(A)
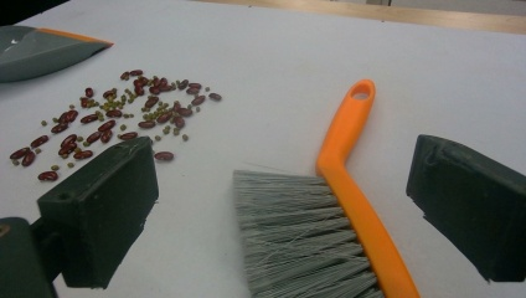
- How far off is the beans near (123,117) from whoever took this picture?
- 10.5 inches
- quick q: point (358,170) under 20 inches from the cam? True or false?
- True
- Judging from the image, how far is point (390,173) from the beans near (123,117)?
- 9.6 inches
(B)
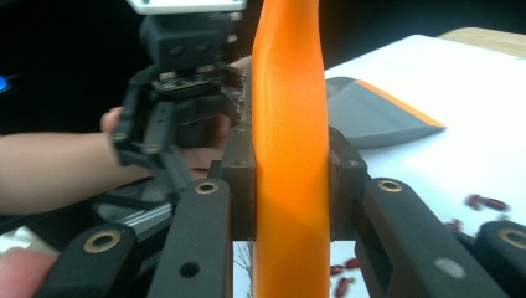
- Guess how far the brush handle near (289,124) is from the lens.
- 2.8 inches
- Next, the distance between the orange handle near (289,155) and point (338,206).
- 0.9 inches
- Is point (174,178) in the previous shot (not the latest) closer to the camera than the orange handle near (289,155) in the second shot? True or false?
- False
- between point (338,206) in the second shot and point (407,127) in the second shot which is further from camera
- Point (407,127) in the second shot
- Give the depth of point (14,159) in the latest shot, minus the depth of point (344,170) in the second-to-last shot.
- 4.8 inches
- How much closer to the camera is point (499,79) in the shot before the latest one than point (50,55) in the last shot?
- 18.7 inches
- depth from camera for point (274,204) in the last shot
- 3.1 inches
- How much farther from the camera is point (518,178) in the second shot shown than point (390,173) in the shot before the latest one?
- 1.5 inches
